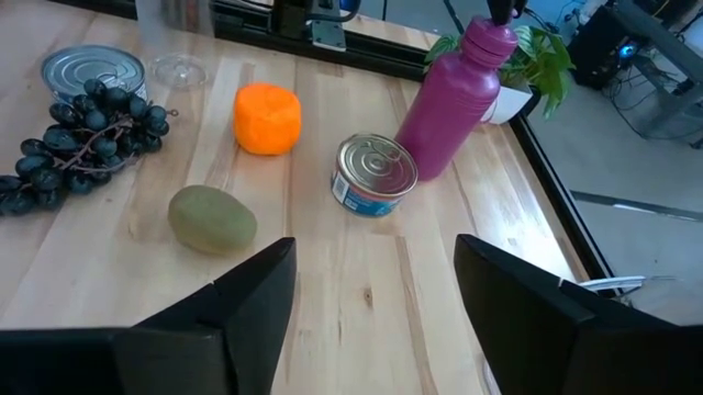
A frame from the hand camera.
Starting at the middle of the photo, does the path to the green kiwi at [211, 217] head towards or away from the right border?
away from
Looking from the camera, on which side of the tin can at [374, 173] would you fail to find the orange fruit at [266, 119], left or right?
right
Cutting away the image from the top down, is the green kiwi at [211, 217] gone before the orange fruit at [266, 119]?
no
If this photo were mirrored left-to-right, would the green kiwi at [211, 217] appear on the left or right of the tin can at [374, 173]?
right
